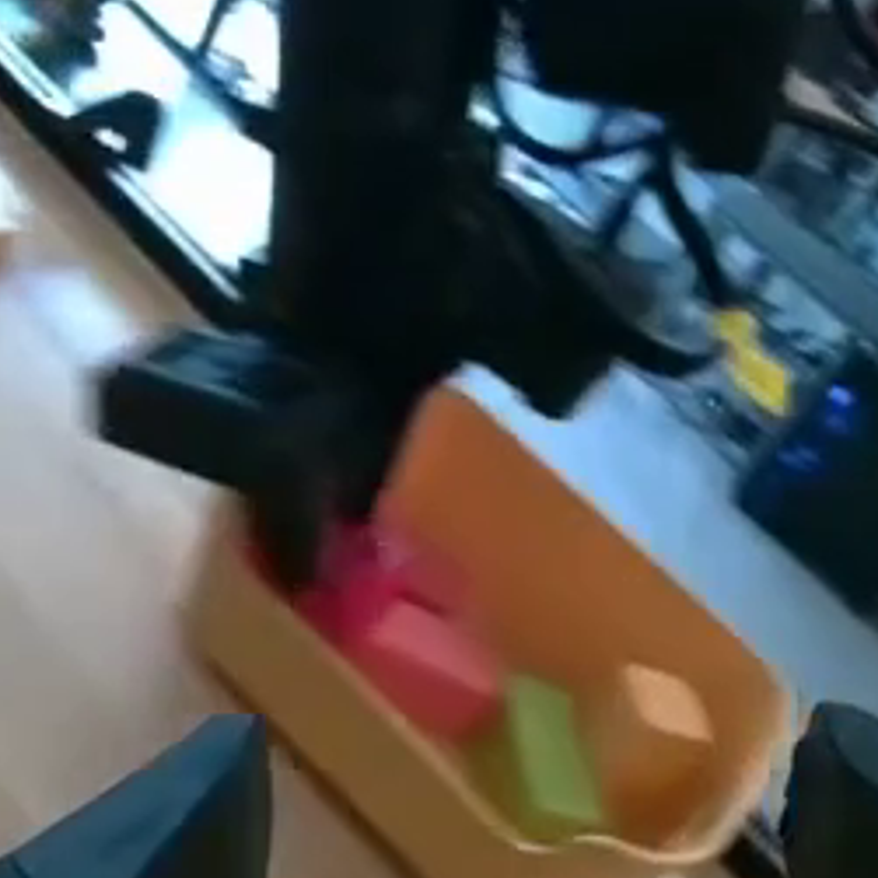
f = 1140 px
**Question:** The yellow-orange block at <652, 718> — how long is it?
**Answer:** about 58 millimeters

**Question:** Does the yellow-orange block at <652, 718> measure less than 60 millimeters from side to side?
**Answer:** yes

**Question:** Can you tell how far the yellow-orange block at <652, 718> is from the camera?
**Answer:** about 391 millimeters

